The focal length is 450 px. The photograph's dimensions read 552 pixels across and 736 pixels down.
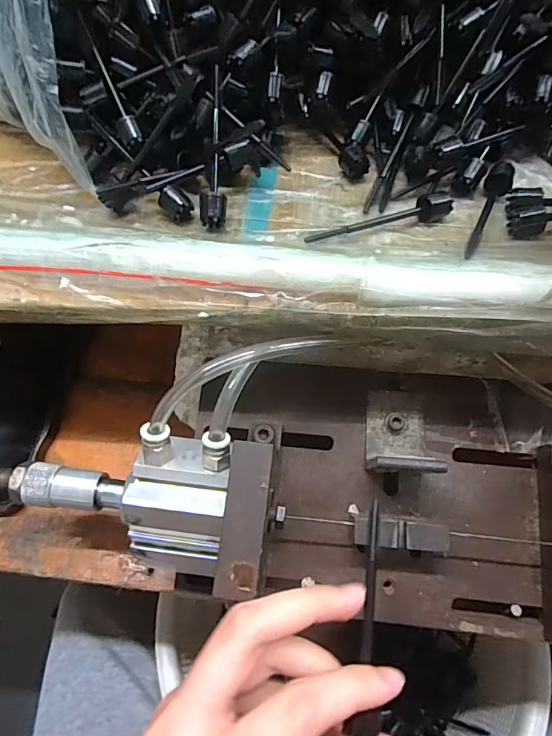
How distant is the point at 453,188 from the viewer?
273 millimetres

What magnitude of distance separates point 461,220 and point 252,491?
190 millimetres

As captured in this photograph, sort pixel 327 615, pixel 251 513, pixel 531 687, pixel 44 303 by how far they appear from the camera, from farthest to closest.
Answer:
pixel 531 687
pixel 44 303
pixel 251 513
pixel 327 615

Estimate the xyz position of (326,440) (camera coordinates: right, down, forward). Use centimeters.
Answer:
(3.1, 4.5, 28.4)

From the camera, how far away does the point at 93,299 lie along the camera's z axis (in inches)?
9.12

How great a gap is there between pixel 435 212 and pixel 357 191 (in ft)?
0.165

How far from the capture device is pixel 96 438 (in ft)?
1.133

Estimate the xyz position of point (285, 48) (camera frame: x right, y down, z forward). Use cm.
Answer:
(0.5, -18.4, 26.0)

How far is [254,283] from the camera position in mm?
224

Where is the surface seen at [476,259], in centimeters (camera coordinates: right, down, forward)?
(9.8, -5.3, 22.2)

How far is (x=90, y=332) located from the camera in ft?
1.239

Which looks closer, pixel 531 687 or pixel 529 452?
pixel 529 452

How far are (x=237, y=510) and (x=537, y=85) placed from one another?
283mm

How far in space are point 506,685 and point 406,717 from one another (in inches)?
4.06

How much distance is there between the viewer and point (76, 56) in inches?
10.25

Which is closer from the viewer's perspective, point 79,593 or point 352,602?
point 352,602

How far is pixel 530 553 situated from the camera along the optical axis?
0.262 meters

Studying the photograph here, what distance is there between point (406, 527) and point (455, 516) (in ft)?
0.149

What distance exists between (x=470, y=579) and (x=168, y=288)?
233 mm

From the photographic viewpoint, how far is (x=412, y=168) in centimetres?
27.1

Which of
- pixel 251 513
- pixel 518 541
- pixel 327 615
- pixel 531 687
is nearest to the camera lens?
pixel 327 615

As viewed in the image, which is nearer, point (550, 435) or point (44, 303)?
point (44, 303)

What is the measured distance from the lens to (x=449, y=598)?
0.258 metres
